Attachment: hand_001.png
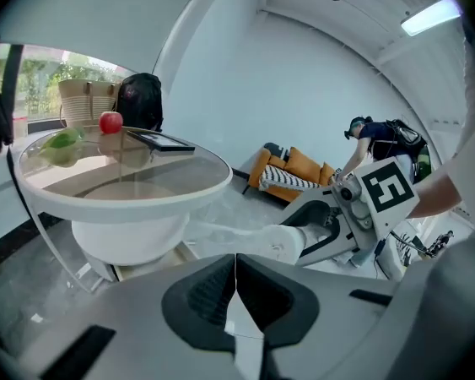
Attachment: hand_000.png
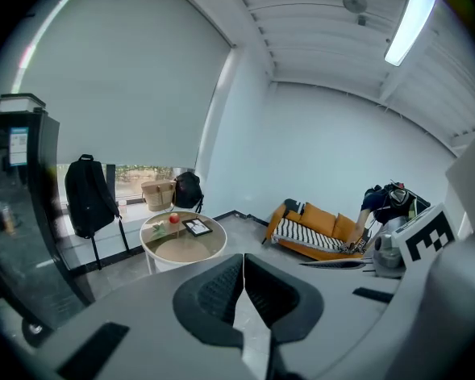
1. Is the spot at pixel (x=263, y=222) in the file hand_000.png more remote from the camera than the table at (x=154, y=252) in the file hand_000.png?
yes
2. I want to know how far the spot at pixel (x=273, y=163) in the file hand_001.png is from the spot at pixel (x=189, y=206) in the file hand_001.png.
5.3 ft
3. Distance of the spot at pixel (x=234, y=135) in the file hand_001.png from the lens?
6.0 ft
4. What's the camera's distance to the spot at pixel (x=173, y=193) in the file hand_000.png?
4.1 ft
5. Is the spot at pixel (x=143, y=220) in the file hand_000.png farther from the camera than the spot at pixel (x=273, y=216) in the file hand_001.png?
no
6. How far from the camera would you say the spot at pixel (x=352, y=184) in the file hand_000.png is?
5.0 ft
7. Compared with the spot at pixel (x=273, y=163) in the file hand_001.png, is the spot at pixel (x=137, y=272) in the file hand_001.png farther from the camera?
no
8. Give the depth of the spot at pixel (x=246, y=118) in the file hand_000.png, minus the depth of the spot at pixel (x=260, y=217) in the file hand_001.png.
2.0 ft
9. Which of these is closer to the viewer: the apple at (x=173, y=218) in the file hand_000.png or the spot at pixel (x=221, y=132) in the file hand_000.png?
the apple at (x=173, y=218) in the file hand_000.png
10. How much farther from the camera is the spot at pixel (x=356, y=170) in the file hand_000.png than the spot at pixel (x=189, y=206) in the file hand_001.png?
4.2 ft
